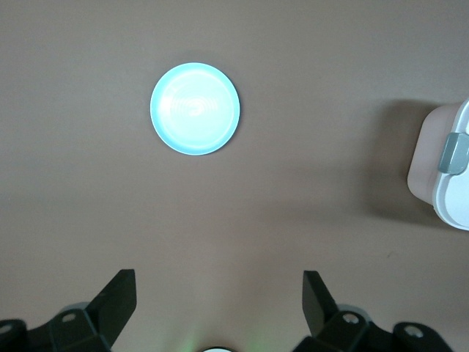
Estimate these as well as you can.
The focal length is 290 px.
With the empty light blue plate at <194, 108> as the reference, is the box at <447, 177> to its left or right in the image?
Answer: right
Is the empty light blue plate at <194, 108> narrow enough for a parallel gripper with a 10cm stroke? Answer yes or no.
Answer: no
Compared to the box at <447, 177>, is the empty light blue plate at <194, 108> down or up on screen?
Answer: up
